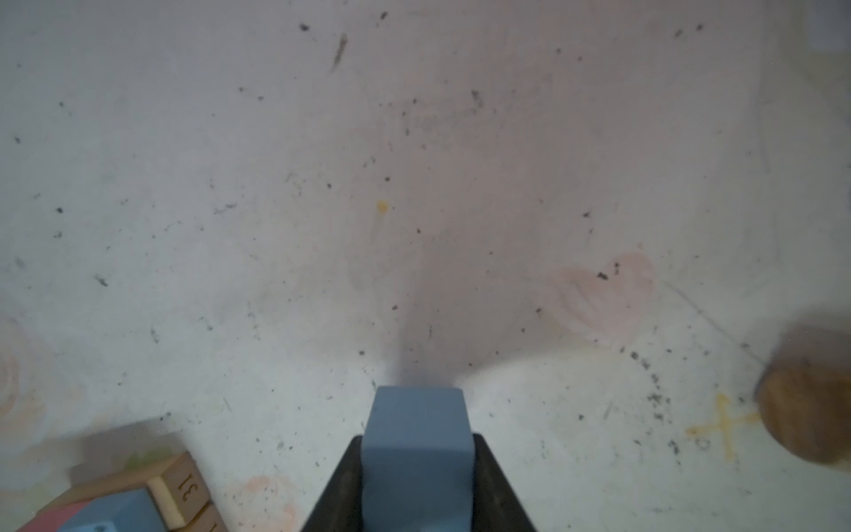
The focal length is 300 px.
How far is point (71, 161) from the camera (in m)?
0.12
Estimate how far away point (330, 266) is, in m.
0.12
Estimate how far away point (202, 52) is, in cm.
10.7
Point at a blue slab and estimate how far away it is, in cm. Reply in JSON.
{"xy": [418, 447], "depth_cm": 7.8}
